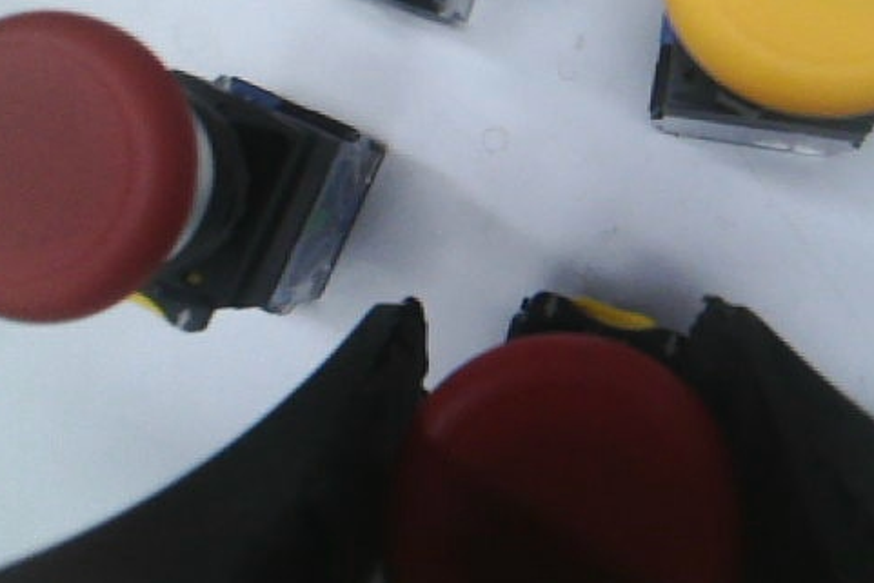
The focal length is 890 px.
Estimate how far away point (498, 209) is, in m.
0.177
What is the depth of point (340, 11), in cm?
18.5
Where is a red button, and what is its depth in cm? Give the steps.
Location: (88, 155)
Edges: (86, 17), (86, 313)
Size in pixels = 313 − 17 = 296 px
Real size ≈ 3.6 cm
Depth = focal length × real size / size in pixels = 890 × 3.6 / 296 = 10.8 cm
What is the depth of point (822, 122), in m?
0.139
